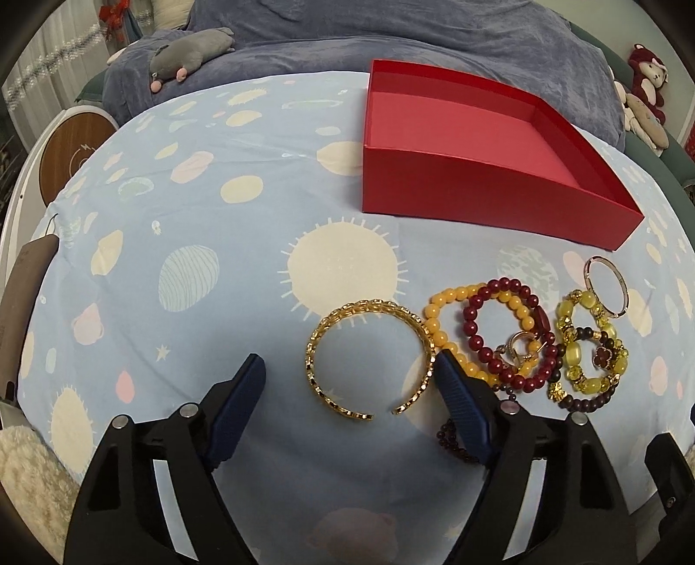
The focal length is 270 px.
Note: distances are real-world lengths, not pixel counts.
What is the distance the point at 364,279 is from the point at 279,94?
12.58 inches

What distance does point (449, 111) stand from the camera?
0.847 feet

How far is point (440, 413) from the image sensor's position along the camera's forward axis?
10.5 cm

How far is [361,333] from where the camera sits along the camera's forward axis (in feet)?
0.414

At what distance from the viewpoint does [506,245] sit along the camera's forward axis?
0.153 m

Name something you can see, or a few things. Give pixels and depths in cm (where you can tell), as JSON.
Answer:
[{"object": "dark red bead bracelet", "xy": [500, 335]}, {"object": "yellow bead bracelet", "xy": [587, 348]}, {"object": "gold open cuff", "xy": [369, 352], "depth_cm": 12.1}, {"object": "empty red box", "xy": [478, 144], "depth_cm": 21.9}, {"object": "thin gold bangle", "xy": [606, 285]}, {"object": "orange bead bracelet", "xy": [439, 330]}]

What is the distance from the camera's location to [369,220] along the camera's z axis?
163 mm

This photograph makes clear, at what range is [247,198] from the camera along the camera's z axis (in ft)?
0.579

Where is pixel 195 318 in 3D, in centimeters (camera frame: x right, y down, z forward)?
(-8.4, 2.0, 12.9)

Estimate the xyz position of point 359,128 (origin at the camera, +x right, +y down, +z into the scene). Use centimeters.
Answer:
(1.1, -14.9, 22.8)

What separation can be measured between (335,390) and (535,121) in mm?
410

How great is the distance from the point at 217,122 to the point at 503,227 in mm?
327

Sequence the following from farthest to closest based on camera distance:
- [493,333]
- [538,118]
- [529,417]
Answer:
[538,118] > [493,333] > [529,417]

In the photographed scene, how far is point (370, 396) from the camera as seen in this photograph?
4.36 inches

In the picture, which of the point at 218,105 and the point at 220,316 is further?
the point at 218,105

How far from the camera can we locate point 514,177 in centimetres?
12.1

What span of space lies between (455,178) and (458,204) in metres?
0.021

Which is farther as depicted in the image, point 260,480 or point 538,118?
point 538,118
